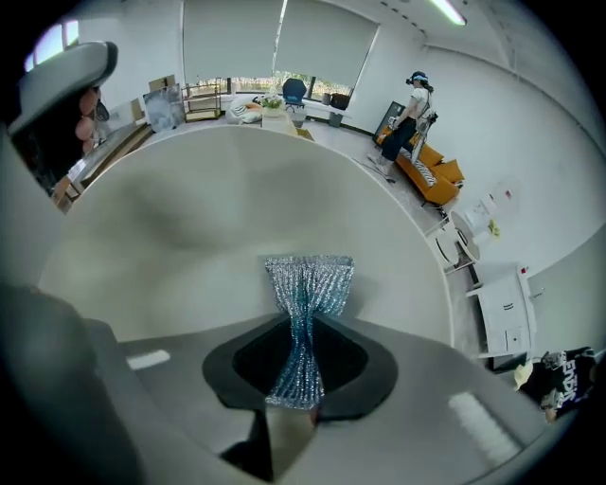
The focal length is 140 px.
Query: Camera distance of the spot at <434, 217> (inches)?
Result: About 68.2 inches from the camera.
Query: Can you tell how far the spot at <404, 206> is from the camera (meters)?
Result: About 1.633 meters.
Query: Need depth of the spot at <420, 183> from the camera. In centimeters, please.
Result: Depth: 169.3 centimeters.
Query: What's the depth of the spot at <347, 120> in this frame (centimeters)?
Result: Looks like 261.7 centimeters.
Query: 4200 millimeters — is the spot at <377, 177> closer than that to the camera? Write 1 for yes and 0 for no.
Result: 1
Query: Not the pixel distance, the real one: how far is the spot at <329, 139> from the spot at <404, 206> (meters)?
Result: roughly 1.694 meters
